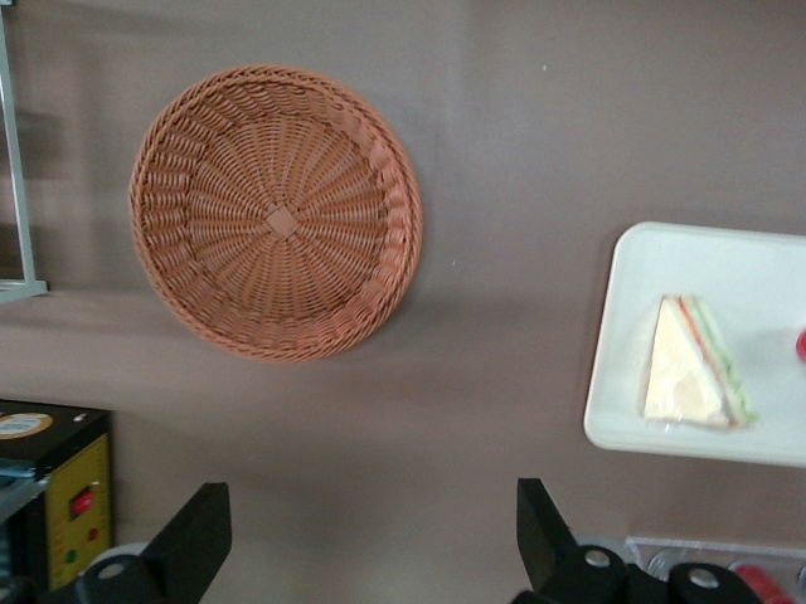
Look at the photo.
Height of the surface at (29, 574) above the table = 4.9 inches
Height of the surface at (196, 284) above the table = 0.9 inches
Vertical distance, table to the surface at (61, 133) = 0.0 inches
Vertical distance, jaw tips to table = 15.6 inches
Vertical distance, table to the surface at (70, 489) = 3.1 inches
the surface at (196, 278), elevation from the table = 0.7 inches
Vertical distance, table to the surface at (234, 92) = 1.7 inches
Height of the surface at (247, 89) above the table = 1.7 inches
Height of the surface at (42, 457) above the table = 4.2 inches
